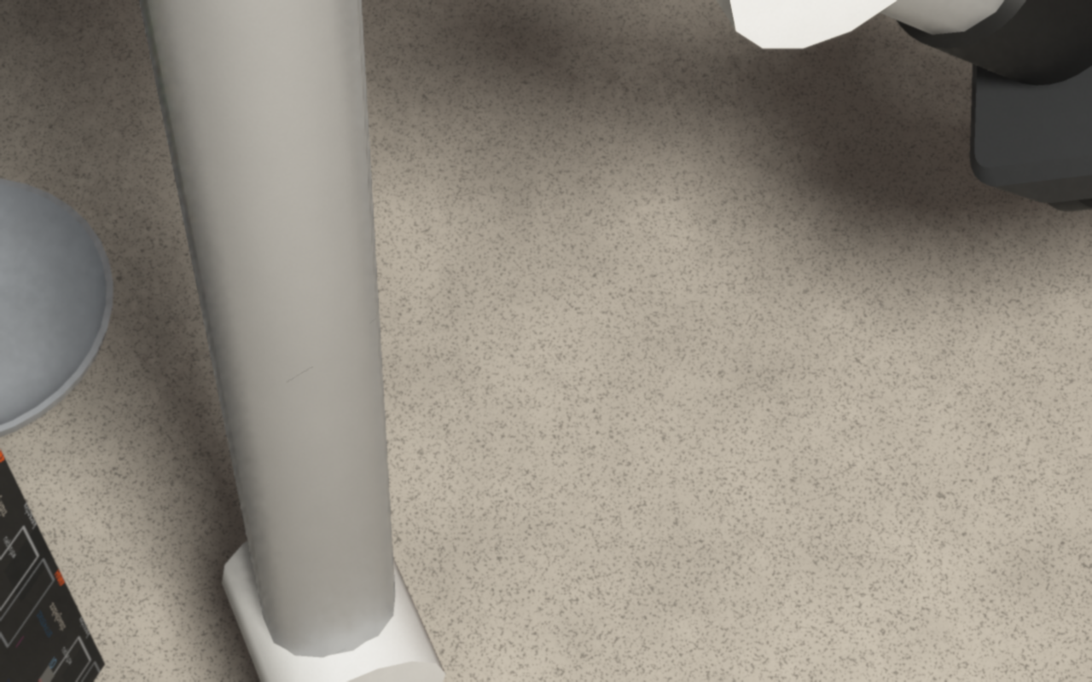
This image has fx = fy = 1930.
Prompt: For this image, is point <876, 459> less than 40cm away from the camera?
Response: Nope.

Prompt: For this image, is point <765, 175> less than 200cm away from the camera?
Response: Yep.

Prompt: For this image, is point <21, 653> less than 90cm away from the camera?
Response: Yep.

